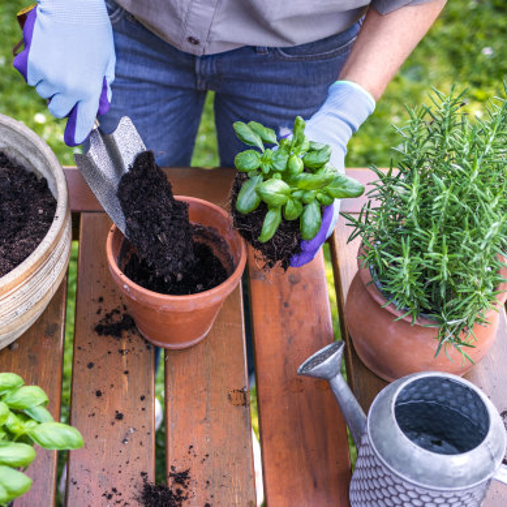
Depth of the garden trowel from the viewer? Give it in cm. Return JSON.
Answer: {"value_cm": 96.1}
Does the plastic pot @ (188, 308) measure less than 31 cm from side to side? Return JSON.
Answer: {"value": true}
